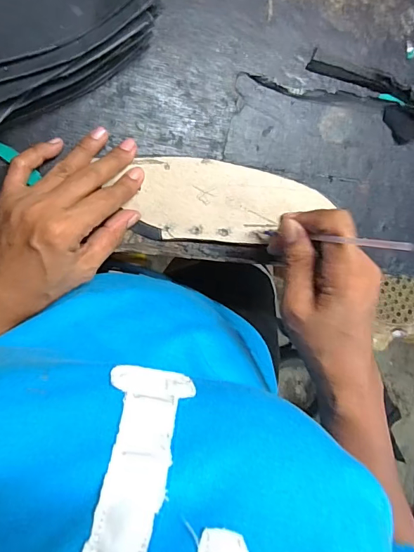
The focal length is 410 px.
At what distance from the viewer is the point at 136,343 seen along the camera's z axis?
11.06 inches

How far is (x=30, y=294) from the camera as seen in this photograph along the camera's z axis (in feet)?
0.881

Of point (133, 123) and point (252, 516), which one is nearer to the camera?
point (252, 516)

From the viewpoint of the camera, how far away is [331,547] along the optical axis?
0.205 m

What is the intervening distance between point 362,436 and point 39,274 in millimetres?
239

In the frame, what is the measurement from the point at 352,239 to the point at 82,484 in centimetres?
19.3

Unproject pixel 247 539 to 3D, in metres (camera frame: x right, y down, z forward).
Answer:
(0.013, 0.098, 0.187)

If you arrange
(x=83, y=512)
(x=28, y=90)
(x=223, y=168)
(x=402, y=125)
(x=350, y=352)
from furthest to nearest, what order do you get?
(x=402, y=125), (x=223, y=168), (x=350, y=352), (x=28, y=90), (x=83, y=512)

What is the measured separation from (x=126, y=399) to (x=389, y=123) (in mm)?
316

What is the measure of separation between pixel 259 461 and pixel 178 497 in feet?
0.134

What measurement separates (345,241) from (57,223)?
180 millimetres

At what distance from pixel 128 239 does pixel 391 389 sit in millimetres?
1226

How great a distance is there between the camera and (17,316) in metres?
0.273

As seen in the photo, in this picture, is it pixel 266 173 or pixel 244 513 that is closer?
pixel 244 513

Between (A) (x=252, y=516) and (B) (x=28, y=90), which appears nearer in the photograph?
(A) (x=252, y=516)

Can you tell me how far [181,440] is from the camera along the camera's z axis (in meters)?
0.199

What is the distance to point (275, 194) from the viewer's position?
33.5 centimetres

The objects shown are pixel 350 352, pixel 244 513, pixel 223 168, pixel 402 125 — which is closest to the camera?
pixel 244 513

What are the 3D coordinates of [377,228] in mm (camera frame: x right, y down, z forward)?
(145, -47, 369)

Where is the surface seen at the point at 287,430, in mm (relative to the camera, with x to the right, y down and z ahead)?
(38, 73, 232)

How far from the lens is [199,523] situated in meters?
0.183

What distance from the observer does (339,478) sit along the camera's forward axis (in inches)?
9.11

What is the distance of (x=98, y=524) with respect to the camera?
6.50 inches
